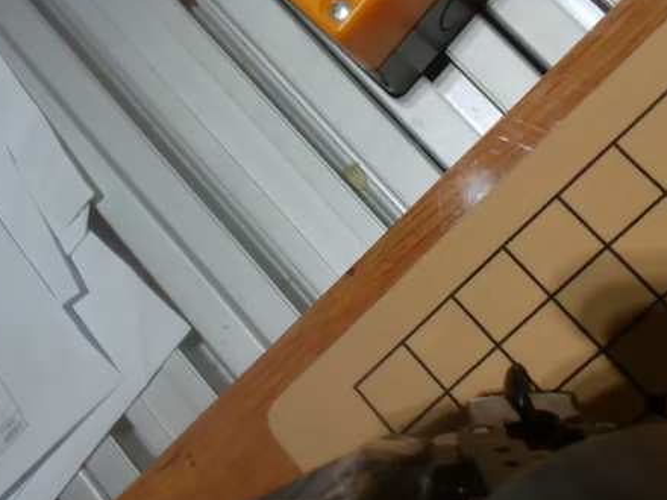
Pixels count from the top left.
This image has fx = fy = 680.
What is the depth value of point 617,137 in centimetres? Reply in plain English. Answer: Somewhere near 21 cm.
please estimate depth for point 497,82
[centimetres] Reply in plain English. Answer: I'd estimate 23 cm.
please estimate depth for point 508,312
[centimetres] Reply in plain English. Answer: Its depth is about 22 cm.
